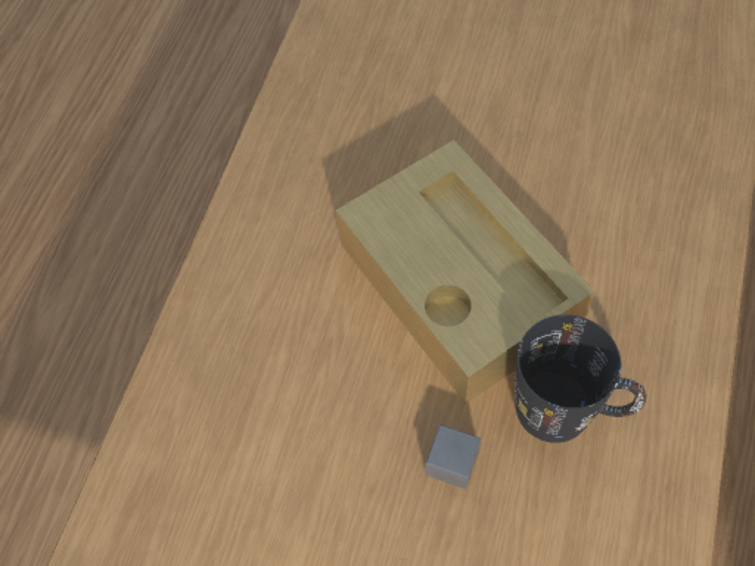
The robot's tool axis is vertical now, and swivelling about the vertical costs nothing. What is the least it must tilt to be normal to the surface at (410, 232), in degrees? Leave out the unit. 0
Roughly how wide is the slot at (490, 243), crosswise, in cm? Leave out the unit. 4.3
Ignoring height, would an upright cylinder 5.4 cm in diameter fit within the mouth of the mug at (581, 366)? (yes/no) Yes
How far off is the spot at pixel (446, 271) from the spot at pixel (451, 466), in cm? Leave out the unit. 18.3
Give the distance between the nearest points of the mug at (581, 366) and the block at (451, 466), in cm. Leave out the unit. 4.4
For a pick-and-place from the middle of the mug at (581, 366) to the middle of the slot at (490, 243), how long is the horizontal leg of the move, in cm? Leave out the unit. 15.3
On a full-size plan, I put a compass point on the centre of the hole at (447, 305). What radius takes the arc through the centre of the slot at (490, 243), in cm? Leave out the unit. 7.9
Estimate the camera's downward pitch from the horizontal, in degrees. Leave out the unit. 62
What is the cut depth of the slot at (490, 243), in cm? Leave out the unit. 1.5
